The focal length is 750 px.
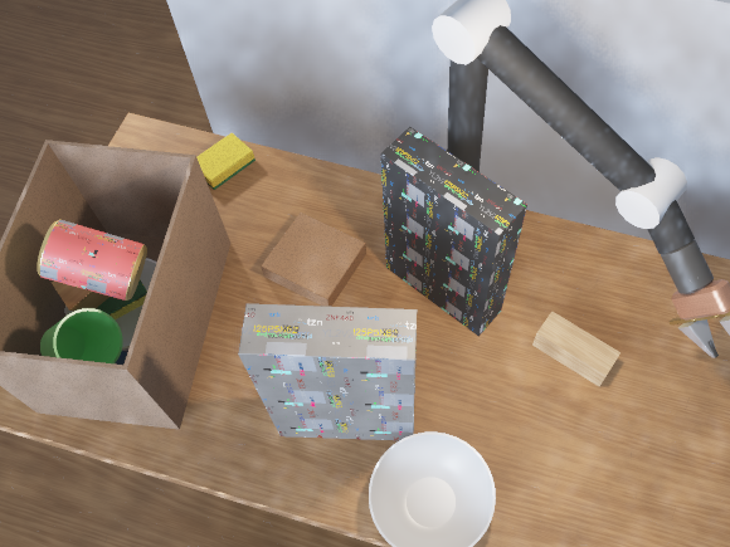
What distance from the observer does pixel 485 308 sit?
1.011m

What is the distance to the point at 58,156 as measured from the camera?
3.411ft

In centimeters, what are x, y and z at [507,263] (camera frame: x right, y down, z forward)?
(18.4, -1.3, 95.8)

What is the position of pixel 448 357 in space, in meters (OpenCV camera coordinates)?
(0.121, 0.122, 1.076)

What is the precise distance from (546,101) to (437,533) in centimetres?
55.1

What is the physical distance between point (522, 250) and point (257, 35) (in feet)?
2.056

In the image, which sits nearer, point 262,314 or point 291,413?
point 262,314

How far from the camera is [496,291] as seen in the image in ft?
3.287

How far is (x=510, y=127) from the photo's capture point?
4.455 feet

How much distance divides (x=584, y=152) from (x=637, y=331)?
14.12 inches

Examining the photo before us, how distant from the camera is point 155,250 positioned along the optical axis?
1184 millimetres

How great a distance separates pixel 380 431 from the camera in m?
0.990

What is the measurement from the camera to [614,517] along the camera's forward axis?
3.133 ft

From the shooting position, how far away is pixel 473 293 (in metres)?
0.997

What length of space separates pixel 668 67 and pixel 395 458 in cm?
71.6
